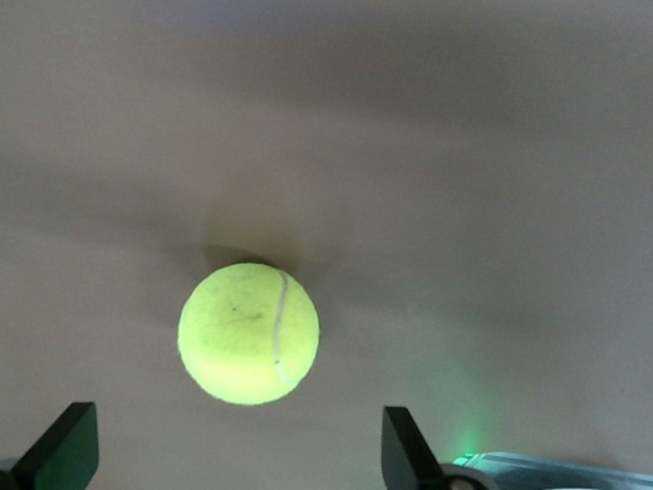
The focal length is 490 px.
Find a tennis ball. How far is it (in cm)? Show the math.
Location: (249, 328)
Edge pixels: (248, 263), (248, 405)
Size in pixels = 405 - 263 = 142 px
Physical size ≈ 6.3 cm
Depth = focal length * physical size / size in pixels = 490 * 6.3 / 142 = 21.7 cm
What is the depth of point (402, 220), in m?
0.230
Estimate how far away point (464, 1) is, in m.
0.168
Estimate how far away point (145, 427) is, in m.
0.363
